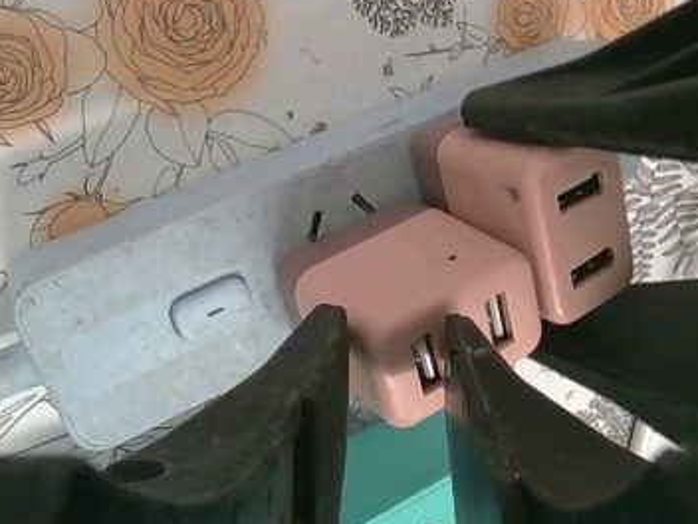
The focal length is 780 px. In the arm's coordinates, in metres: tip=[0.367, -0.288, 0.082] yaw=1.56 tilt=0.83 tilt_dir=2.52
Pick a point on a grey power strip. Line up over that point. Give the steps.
Grey power strip: at (149, 310)
Going straight down, the gripper lands at: (393, 325)
Offset right in the picture ≈ -0.035 m
Offset up in the picture ≈ -0.003 m
Picture right, in the arm's axes = (cos(yaw), sin(yaw)) = (cos(1.56), sin(1.56)) = (0.011, 1.000)
Picture up, in the arm's axes = (-sin(yaw), cos(yaw)) = (-1.000, 0.011)
Move = offset right · picture right + offset up · picture up = -0.035 · (0.011, 1.000) + (-0.003) · (-1.000, 0.011) = (0.003, -0.035) m
New position = tip + move = (0.367, -0.288) + (0.003, -0.035) = (0.370, -0.323) m
Distance to move = √(0.003² + (-0.035)²) = 0.035 m
Lined up before moving (within 0.02 m)? 0.035 ≥ 0.02, so no
